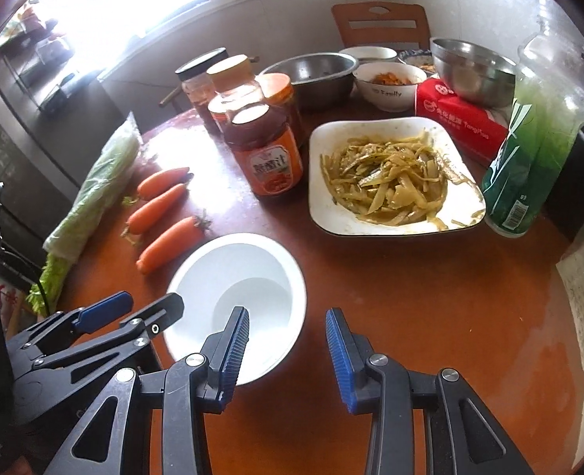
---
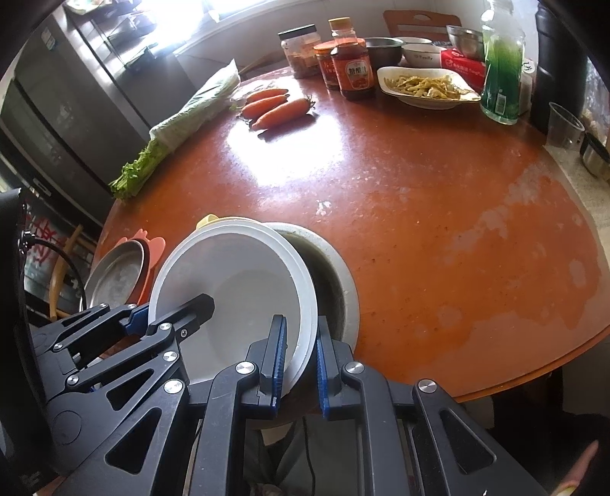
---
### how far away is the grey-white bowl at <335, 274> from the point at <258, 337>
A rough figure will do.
The distance is about 7 cm.

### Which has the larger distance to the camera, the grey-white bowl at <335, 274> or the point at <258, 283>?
Farther: the point at <258, 283>

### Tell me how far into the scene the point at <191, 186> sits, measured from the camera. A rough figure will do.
Somewhere near 34 cm.

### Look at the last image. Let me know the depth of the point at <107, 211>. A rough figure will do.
I'd say 115 cm.

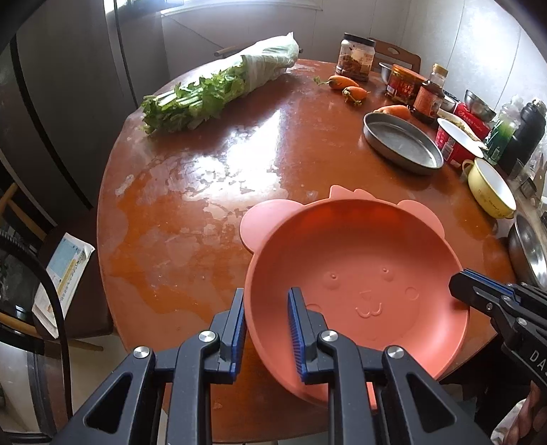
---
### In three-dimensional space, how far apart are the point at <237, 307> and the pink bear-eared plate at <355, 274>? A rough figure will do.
About 9 cm, straight-line.

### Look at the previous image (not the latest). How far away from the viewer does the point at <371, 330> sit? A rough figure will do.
Its depth is about 16 cm.

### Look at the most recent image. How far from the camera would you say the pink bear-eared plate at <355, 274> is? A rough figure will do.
Estimated at 14 cm.

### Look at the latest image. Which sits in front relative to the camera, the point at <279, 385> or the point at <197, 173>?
The point at <279, 385> is closest.

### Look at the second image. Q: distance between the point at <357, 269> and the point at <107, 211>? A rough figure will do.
167 cm or so.

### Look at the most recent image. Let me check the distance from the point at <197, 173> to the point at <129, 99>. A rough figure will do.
Approximately 71 cm.

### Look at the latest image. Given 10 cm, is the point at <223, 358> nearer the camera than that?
yes

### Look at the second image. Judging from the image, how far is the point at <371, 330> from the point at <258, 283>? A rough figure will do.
It's about 9 cm.

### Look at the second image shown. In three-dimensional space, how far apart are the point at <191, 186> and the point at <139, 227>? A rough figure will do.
It's about 12 cm.

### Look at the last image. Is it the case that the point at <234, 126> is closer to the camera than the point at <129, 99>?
yes

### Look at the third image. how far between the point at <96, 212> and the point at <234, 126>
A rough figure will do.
The distance is about 64 cm.

